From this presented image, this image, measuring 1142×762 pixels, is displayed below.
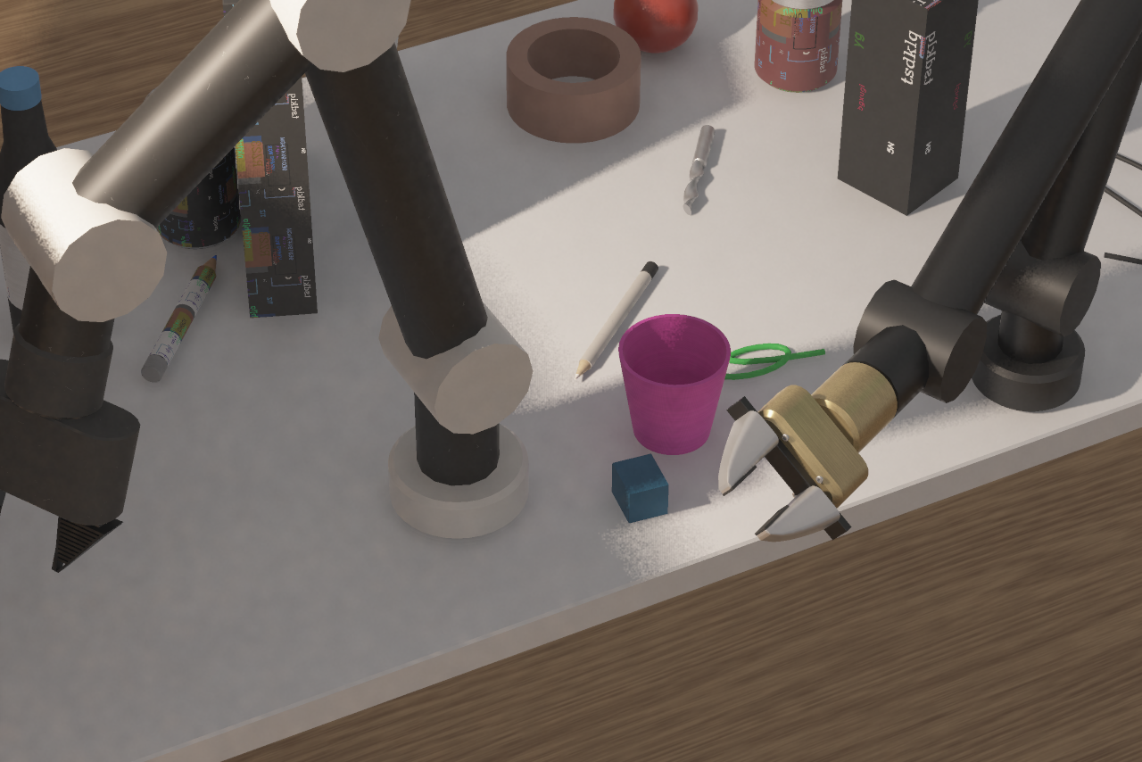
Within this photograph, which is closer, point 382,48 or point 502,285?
point 382,48

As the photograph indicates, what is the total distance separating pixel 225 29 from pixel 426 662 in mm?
469

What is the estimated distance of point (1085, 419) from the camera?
2180 millimetres

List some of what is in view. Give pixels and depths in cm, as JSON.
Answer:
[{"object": "block", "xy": [640, 488], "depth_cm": 208.2}]

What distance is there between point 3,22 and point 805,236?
1565 mm

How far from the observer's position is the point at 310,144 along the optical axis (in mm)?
2424

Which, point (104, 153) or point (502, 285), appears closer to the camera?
point (104, 153)

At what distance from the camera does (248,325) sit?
7.396 ft

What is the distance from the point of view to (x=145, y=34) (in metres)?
3.585

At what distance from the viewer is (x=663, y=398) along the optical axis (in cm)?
210.0

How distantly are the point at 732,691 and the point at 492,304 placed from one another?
658mm

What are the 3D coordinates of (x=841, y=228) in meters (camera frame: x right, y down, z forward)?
(0.213, -0.119, 2.345)

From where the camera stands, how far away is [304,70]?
179.2cm

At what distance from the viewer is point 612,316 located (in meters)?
2.248

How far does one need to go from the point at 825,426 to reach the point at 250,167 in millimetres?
515

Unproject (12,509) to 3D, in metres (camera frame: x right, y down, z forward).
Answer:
(-0.394, 0.091, 2.103)

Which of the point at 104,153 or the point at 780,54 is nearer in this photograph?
the point at 104,153

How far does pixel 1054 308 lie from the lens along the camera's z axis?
2.116 meters
